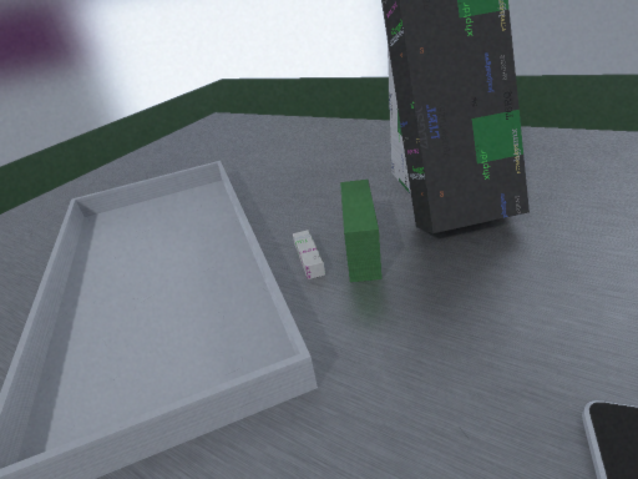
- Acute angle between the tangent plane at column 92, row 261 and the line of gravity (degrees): 90
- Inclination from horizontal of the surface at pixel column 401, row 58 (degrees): 89
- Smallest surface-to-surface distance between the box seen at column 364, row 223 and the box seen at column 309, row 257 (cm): 2
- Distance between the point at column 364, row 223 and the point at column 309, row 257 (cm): 6
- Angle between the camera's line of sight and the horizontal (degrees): 33
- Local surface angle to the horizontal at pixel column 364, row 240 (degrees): 90
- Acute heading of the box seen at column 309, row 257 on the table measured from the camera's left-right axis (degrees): 76
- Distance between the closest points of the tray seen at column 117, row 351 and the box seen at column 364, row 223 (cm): 6
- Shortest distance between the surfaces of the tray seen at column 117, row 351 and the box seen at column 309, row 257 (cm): 3
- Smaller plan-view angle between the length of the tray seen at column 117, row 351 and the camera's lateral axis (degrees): 70
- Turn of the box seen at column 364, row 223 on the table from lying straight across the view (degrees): 89
